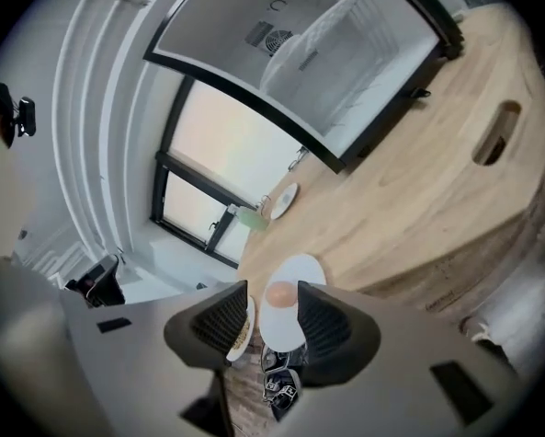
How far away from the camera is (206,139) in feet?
3.202

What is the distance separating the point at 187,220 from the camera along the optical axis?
57.93 inches

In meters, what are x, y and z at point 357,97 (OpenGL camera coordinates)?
(0.210, 0.298, -0.244)

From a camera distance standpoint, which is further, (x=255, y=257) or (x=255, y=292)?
(x=255, y=257)

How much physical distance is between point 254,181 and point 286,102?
0.864 metres

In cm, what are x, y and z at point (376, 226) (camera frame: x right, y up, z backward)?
(12.5, -1.1, -14.6)

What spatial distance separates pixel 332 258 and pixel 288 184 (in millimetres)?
460

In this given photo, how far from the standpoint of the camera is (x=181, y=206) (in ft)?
4.465

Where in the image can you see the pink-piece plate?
(295, 278)

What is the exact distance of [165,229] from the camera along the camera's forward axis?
1512mm

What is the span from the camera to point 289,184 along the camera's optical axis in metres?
0.574

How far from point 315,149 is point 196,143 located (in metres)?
1.184

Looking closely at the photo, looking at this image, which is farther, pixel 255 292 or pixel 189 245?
pixel 189 245

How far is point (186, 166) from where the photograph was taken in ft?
3.564

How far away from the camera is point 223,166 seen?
3.630ft

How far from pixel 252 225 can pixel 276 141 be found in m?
0.742

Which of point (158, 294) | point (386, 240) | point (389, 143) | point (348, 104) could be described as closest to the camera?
point (386, 240)

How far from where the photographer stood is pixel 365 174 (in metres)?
0.206
